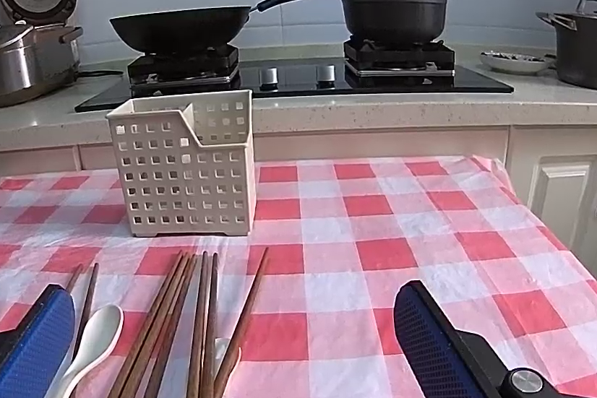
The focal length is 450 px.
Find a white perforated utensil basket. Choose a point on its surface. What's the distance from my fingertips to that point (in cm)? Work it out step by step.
Where the fingertips would meet: pixel (238, 296), depth ≈ 12.9 cm
White perforated utensil basket: pixel (186, 162), depth ≈ 47.0 cm
Ahead = object depth − fingertip depth = 47.0 − 12.9 = 34.1 cm
Right of the fingertips ≈ -5.2 cm
Down from the fingertips ≈ -4.8 cm
Distance = √(ahead² + right² + down²) = √(34.1² + (-5.2)² + (-4.8)²) = 34.8 cm
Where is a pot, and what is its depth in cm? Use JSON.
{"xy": [9, 65], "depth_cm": 90.1}
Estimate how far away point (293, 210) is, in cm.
54.7
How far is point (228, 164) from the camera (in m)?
0.465
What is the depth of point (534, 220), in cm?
45.1
